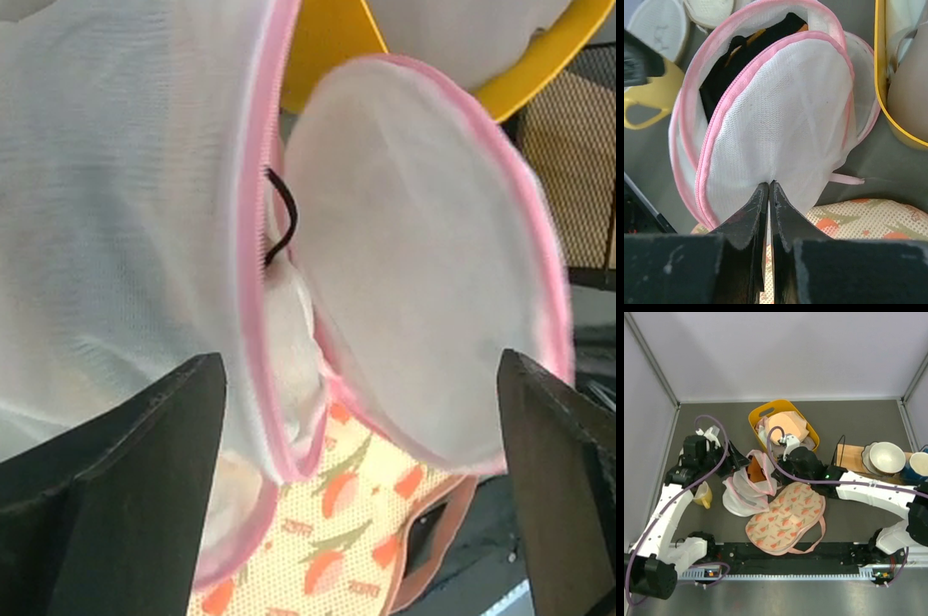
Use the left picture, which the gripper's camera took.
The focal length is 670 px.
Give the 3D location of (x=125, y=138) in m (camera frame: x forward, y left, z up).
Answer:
(0.175, 0.047, 0.044)

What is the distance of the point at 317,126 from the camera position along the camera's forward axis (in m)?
0.23

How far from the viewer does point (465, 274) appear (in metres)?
0.20

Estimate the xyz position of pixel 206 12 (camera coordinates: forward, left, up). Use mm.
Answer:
(173, 26, 77)

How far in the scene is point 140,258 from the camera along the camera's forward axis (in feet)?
0.57

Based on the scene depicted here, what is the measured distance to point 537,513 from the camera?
11.6cm

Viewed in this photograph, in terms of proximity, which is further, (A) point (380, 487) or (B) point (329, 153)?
(A) point (380, 487)

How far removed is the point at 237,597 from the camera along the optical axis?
1.184ft

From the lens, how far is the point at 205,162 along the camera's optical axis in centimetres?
16.1

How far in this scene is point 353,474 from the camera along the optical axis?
39.8 centimetres

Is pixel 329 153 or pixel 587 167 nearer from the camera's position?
pixel 329 153

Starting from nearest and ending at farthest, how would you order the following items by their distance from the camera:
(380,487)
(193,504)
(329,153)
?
(193,504) < (329,153) < (380,487)

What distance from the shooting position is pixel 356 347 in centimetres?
24.7

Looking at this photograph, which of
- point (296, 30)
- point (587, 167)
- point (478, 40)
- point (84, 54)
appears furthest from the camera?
point (587, 167)

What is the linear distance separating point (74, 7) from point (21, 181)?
0.05 metres

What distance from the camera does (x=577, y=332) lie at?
0.721ft

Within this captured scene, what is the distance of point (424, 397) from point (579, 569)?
0.436ft

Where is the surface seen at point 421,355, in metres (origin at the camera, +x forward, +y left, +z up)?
(0.222, -0.038, -0.016)

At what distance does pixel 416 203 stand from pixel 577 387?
0.08 meters

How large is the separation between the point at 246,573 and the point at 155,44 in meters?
0.28

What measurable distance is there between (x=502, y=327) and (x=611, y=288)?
0.28 m

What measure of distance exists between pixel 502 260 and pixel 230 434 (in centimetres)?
8.9
